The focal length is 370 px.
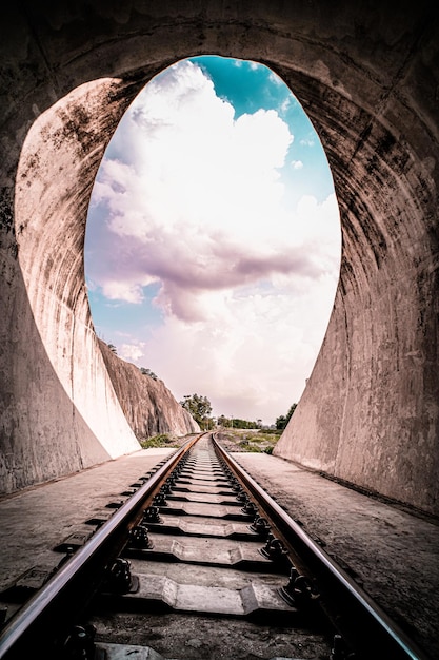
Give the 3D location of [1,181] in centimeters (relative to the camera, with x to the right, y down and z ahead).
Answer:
(-251, -171, 432)

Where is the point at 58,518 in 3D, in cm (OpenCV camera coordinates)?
(-145, 169, 337)

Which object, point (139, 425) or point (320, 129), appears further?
point (139, 425)

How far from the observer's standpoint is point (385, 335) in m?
5.70

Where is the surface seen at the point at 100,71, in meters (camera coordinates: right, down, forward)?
(-1.39, -3.02, 4.38)

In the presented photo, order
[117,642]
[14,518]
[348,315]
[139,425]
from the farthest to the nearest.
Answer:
[139,425]
[348,315]
[14,518]
[117,642]

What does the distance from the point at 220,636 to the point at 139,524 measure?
1.56 m

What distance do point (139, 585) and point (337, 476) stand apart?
225 inches

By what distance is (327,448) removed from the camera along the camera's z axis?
24.9 feet

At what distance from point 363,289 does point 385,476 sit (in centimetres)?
304

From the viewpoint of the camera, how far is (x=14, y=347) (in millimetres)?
4926

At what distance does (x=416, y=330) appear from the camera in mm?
4883

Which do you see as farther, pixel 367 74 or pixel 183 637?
pixel 367 74

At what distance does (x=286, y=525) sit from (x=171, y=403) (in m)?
56.7

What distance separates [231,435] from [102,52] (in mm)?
30893

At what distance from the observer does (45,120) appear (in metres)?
4.43

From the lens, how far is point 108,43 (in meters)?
4.10

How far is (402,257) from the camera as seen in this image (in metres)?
5.17

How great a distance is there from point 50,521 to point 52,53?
15.1 ft

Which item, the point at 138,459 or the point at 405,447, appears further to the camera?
the point at 138,459

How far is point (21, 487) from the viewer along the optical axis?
15.5 ft

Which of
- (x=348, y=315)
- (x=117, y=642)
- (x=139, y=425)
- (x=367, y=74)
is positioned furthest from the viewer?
(x=139, y=425)

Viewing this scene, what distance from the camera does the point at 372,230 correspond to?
5824mm
